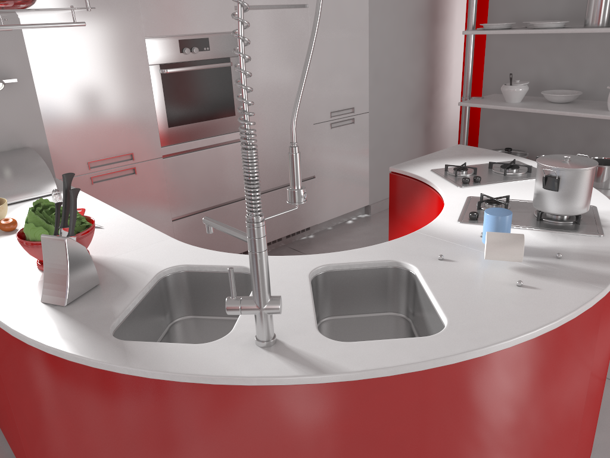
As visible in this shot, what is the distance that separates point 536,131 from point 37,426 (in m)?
4.03

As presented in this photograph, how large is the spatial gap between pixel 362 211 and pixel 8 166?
9.19ft

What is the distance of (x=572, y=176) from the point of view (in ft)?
5.59

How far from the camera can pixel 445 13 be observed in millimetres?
4516

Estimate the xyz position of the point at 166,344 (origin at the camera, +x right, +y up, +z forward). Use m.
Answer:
(-0.32, -0.27, 1.23)

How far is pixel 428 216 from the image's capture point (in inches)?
94.0

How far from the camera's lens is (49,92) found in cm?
257

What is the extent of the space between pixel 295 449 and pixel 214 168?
7.83 ft

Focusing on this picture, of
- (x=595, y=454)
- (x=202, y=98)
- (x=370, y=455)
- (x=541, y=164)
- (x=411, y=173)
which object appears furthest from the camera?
(x=202, y=98)

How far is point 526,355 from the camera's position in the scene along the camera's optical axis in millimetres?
1224

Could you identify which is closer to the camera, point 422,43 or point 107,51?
point 107,51

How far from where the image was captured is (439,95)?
4.75 metres

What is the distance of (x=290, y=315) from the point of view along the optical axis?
1.32 meters

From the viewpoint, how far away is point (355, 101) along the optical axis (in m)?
4.03

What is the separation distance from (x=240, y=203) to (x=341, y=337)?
6.92 feet

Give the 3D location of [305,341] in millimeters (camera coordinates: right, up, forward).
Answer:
(2, -258, 1213)

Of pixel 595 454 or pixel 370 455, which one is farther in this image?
pixel 595 454

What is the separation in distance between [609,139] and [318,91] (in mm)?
2153

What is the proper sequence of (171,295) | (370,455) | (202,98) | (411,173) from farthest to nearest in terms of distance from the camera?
(202,98) > (411,173) > (171,295) > (370,455)

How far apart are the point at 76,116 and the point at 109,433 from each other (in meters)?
1.90

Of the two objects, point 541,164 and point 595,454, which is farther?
point 595,454

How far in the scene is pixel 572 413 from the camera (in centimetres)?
145

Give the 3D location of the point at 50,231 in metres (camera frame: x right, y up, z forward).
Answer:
(-0.76, -0.01, 1.57)
